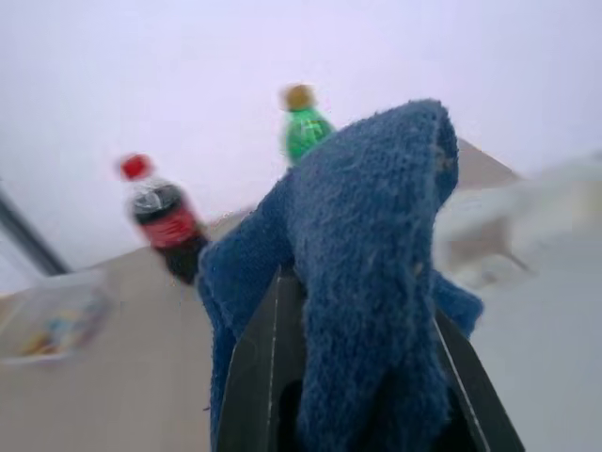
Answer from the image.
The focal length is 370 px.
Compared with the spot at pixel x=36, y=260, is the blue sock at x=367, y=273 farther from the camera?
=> no
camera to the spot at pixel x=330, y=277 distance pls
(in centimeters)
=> The camera sees the spot at pixel x=330, y=277 at a depth of 6.0 cm.
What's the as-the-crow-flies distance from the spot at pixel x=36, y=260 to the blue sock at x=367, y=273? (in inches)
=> Taking depth into account, the spot at pixel x=36, y=260 and the blue sock at x=367, y=273 are 30.1 in apart.
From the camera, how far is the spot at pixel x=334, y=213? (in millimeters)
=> The camera is separated from the spot at pixel x=334, y=213 by 64 mm.
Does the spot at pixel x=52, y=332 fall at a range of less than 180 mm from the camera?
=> no
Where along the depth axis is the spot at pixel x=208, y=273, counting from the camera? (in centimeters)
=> In camera coordinates, the spot at pixel x=208, y=273 has a depth of 11.3 cm.
